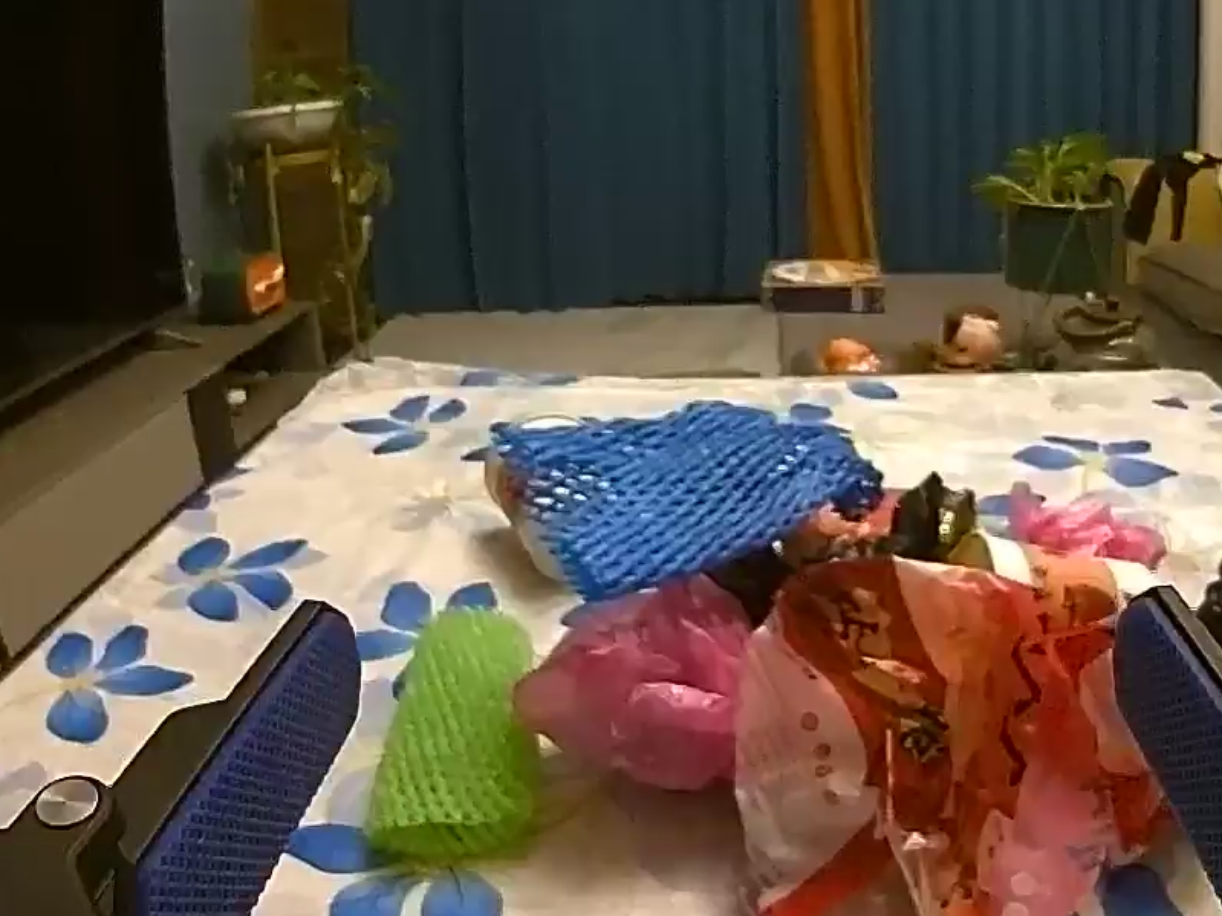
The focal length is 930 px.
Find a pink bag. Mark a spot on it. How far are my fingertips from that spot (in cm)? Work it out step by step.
Where the fingertips would meet: pixel (735, 593), depth ≈ 13.1 cm
Pink bag: pixel (633, 690), depth ≈ 28.9 cm
Forward = object depth - fingertip depth = 28.9 - 13.1 = 15.8 cm
Right of the fingertips ≈ -3.4 cm
Down from the fingertips ≈ 7.6 cm
Total distance = √(forward² + right² + down²) = √(15.8² + (-3.4)² + 7.6²) = 17.9 cm
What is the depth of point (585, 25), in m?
3.272
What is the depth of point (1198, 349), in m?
2.279
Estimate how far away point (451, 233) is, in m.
3.486
